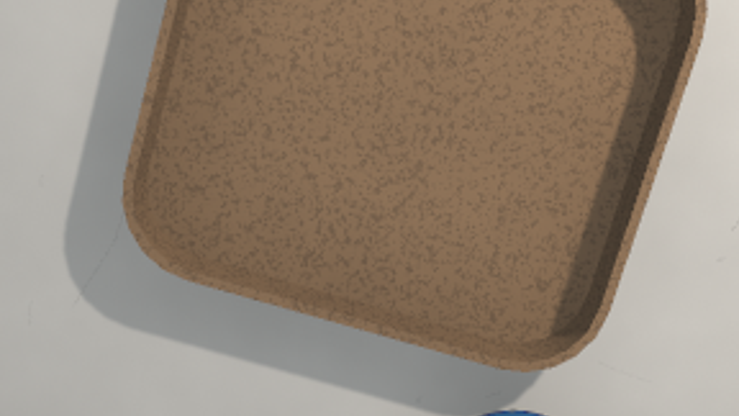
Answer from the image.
Prompt: So how far away from us is the tray seen at (409, 96) in this picture, in centimetres?
Response: 44.1 centimetres

Prompt: What is the Euclidean distance between the surface at (699, 329) and the tray seen at (409, 96), in centimetres?
Response: 15.3 centimetres

Prompt: What's the spatial distance between the surface at (599, 98) and the surface at (39, 57), in centimetres?
Response: 22.3 centimetres

Prompt: Depth estimate for the surface at (614, 98), please. [centimetres]
Response: 43.9 centimetres

